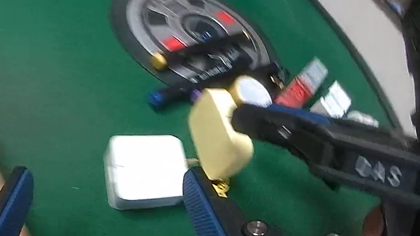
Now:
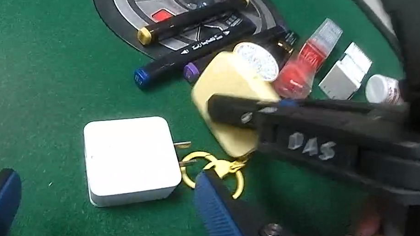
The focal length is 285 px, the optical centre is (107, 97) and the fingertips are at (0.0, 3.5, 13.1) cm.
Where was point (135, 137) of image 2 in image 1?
[154, 151]
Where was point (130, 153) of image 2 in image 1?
[152, 166]
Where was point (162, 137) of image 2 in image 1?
[175, 153]
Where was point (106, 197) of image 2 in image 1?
[130, 201]
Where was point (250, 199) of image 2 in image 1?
[237, 203]
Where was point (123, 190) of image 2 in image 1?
[144, 196]
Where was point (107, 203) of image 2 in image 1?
[128, 207]
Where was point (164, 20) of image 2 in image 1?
[176, 48]
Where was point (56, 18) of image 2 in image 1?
[75, 33]
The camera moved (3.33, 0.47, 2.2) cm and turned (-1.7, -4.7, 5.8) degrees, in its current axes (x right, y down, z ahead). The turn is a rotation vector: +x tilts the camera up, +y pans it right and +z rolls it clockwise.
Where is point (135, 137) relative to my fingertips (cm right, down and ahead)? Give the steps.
In image 1: (154, 151)
Lens distortion: small
With the camera's turn undone = (154, 151) rotated by (1.7, 4.7, -5.8) degrees = (183, 137)
Disparity in x = 183 - 135 = 48 px
Pixels from centre = 183 - 107 = 76 px
Depth = (focal length * move right - pixels from centre * move ahead) / disparity = (285 * 3.33 - 76 * 2.2) / 48 = (949.05 - 167.2) / 48 = 781.85 / 48 = 16.3 cm
Right of the camera = (x - centre x) * depth / focal length = (135 - 107) * 16.3 / 285 = 1.6 cm
Down from the camera = (y - centre y) * depth / focal length = (137 - 97) * 16.3 / 285 = 2.3 cm
Offset = (right, down, depth) - fingertips = (1.6, 2.3, 16.3) - (0.0, 3.5, 13.1) = (1.6, -1.2, 3.2) cm
Between the fingers? no
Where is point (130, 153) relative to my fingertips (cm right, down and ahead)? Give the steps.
In image 1: (152, 166)
Lens distortion: small
With the camera's turn undone = (152, 166) rotated by (1.7, 4.7, -5.8) degrees = (182, 152)
Disparity in x = 182 - 130 = 52 px
Pixels from centre = 182 - 107 = 75 px
Depth = (focal length * move right - pixels from centre * move ahead) / disparity = (285 * 3.33 - 75 * 2.2) / 52 = (949.05 - 165) / 52 = 784.05 / 52 = 15.1 cm
Right of the camera = (x - centre x) * depth / focal length = (130 - 107) * 15.1 / 285 = 1.2 cm
Down from the camera = (y - centre y) * depth / focal length = (153 - 97) * 15.1 / 285 = 3.0 cm
Offset = (right, down, depth) - fingertips = (1.2, 3.0, 15.1) - (0.0, 3.5, 13.1) = (1.2, -0.5, 2.0) cm
Between the fingers? no
